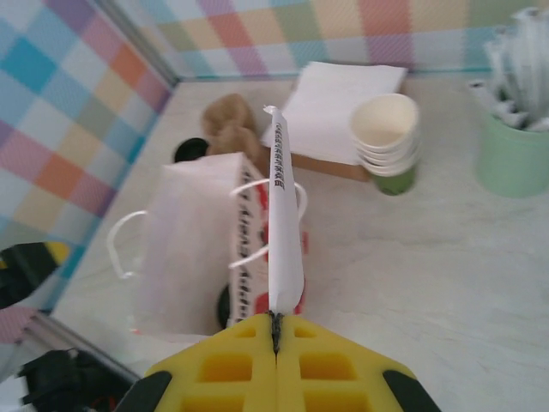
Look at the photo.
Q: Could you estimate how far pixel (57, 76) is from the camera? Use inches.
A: 30.1
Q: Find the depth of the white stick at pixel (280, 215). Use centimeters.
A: 12.3
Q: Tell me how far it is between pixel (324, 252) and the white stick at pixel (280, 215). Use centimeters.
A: 47.2
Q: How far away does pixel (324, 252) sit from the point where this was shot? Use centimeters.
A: 58.1
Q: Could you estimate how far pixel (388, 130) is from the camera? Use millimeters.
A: 486
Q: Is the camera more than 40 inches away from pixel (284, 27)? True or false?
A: False.
